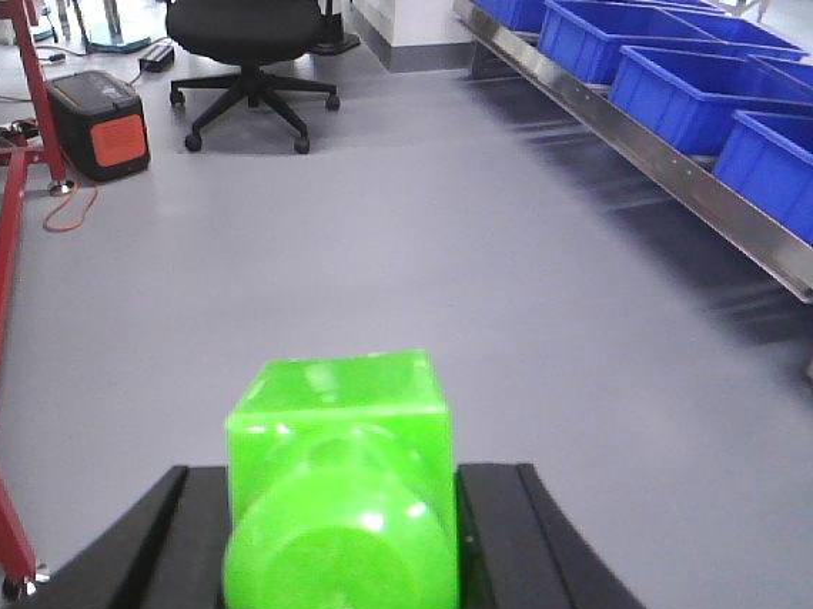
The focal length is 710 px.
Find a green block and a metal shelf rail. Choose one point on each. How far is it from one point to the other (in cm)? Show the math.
Green block: at (343, 552), depth ≈ 8.2 cm
Metal shelf rail: at (748, 228), depth ≈ 159.9 cm
Difference in the image plane ≈ 91.0 cm
Depth difference = 159.9 - 8.2 = 151.7 cm
Straight-line distance = sqrt(difference in the image plane^2 + depth difference^2) = sqrt(91.0^2 + 151.7^2) = 176.9 cm
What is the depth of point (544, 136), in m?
2.69
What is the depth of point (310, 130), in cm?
268.6
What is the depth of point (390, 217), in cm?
222.1
